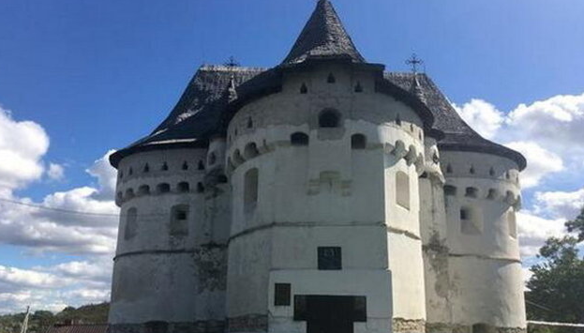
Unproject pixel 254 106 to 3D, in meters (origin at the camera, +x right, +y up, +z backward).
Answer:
(-1.30, 2.08, -21.46)

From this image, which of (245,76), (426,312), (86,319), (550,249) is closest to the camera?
(426,312)

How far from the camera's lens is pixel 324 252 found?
18836 millimetres

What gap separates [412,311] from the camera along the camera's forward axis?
19220mm

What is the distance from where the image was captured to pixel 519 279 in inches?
1016

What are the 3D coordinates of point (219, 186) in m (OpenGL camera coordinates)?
(-2.93, -0.80, -25.10)

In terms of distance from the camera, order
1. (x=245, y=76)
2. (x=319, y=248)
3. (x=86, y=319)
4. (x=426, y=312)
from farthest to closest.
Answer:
(x=86, y=319) → (x=245, y=76) → (x=426, y=312) → (x=319, y=248)

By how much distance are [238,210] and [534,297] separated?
1153 inches

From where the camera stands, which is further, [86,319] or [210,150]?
[86,319]

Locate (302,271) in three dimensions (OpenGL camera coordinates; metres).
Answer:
(0.31, -3.16, -18.62)

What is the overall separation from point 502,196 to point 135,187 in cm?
1581

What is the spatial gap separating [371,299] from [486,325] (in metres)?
8.44

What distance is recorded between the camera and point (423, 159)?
22040 mm

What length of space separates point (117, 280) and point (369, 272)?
12891 millimetres

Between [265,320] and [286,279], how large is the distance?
1450 millimetres

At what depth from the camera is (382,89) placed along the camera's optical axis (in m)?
20.6

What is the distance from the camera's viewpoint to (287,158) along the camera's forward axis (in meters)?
19.8

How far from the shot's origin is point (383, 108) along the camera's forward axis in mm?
20444

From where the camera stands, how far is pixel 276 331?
1825 cm

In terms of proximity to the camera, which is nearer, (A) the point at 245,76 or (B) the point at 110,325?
(B) the point at 110,325

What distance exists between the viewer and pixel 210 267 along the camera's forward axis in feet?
80.3

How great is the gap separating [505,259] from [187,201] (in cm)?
1343

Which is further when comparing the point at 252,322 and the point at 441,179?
the point at 441,179
